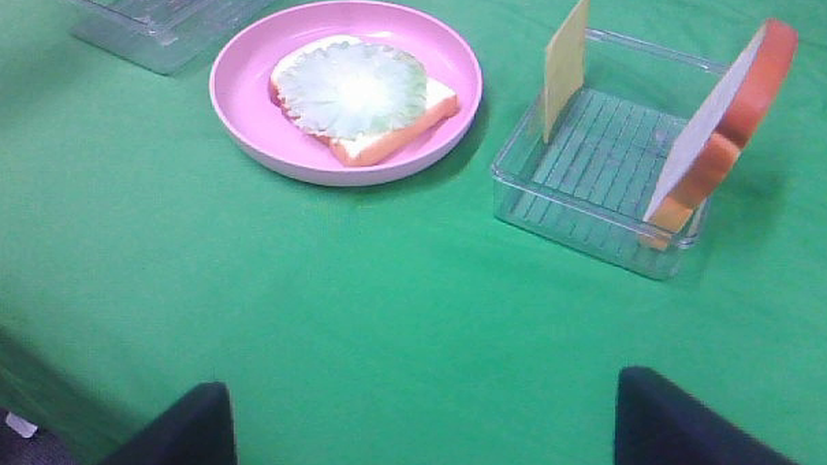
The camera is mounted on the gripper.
How far the fingers are from the plate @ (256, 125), in mm? No need to be exact.
427

